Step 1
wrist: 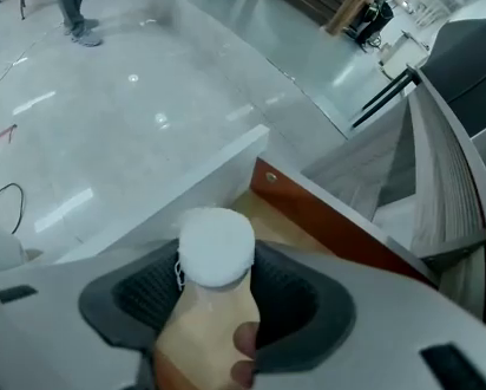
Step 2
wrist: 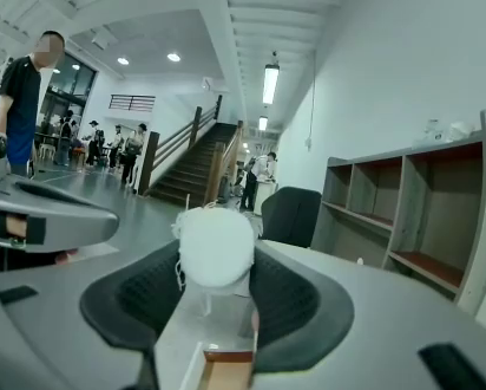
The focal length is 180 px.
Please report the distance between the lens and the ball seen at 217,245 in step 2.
8.8 cm.

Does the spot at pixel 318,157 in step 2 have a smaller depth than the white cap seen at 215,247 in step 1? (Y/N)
N.

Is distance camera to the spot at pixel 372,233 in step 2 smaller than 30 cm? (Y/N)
N.

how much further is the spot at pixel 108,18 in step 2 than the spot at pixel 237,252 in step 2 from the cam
94.2 cm.

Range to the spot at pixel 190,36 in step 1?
89.7 cm.

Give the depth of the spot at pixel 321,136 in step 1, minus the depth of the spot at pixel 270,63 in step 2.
-139.1 cm.

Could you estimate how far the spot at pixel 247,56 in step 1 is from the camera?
79.1 cm.

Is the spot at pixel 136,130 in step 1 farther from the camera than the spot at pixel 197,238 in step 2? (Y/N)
Y.

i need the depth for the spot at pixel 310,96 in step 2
202.0 cm.

